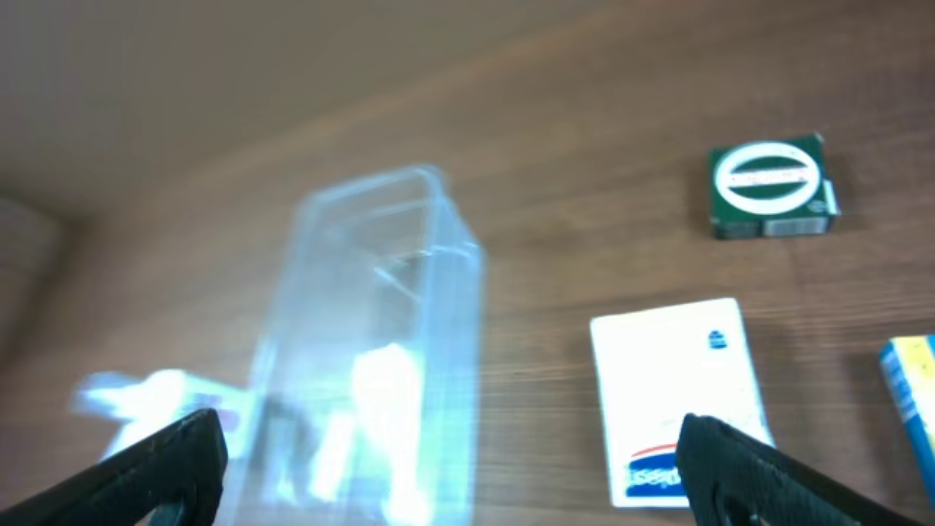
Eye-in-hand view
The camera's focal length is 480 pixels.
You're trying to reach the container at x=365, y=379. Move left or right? left
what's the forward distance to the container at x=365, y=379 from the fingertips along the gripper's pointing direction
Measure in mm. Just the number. 258
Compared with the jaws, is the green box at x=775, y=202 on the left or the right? right
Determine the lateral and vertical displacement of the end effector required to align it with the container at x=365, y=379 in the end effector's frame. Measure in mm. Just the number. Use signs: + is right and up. -86, -191
